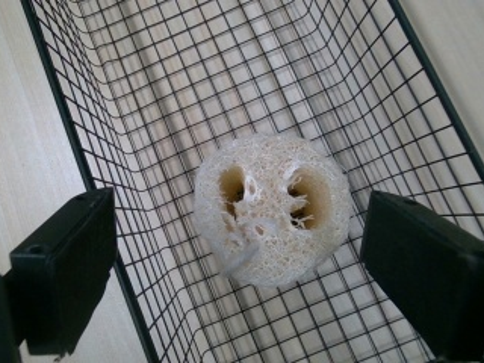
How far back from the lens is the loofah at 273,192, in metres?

0.129 metres

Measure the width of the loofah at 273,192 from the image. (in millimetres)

59 millimetres

